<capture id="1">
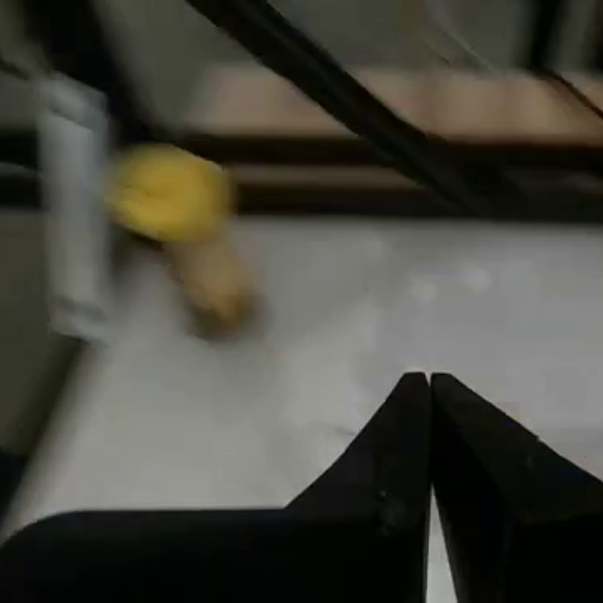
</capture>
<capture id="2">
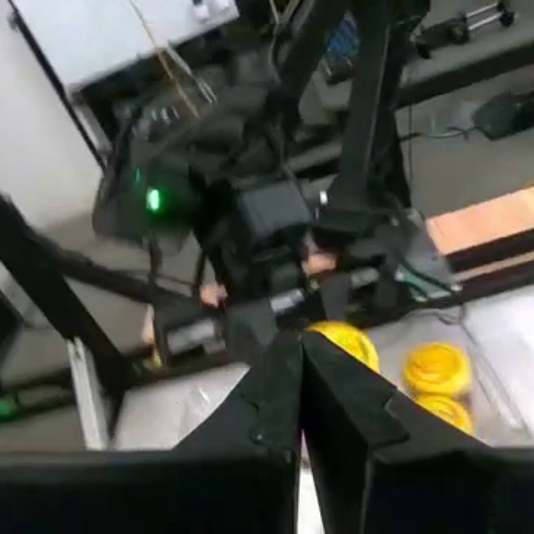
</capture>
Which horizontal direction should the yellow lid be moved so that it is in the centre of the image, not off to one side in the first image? right
